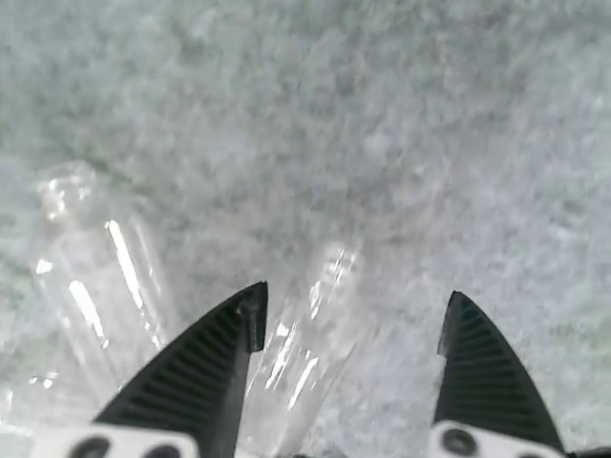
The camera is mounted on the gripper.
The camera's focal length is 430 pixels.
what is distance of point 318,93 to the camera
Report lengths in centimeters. 14.1 centimeters
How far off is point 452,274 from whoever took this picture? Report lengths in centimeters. 17.8 centimeters
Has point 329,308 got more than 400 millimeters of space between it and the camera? nope
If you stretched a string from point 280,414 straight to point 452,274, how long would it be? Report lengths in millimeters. 132 millimeters
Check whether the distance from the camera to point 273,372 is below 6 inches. nope
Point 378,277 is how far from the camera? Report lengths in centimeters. 18.3 centimeters
